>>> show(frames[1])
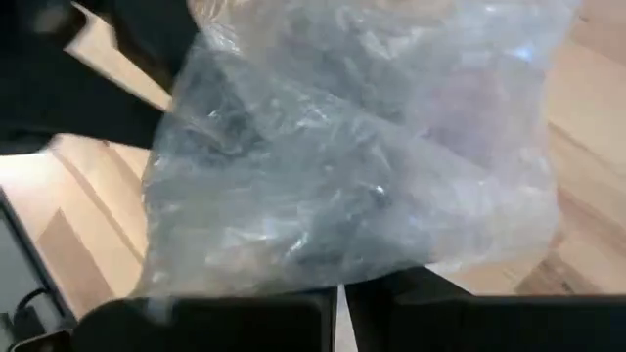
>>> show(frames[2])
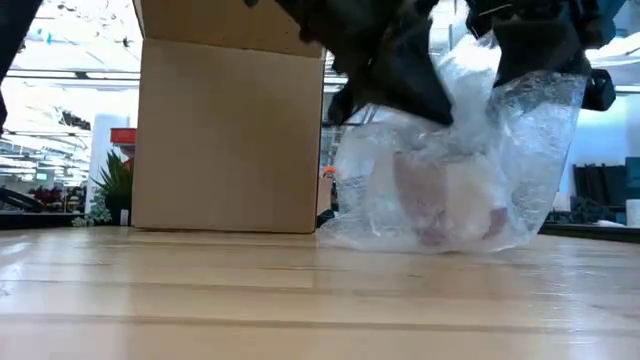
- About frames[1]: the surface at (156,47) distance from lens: 8.7 centimeters
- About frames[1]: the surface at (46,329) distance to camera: 27.7 centimeters
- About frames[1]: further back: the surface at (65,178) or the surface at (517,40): the surface at (65,178)
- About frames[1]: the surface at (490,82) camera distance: 18.7 centimeters
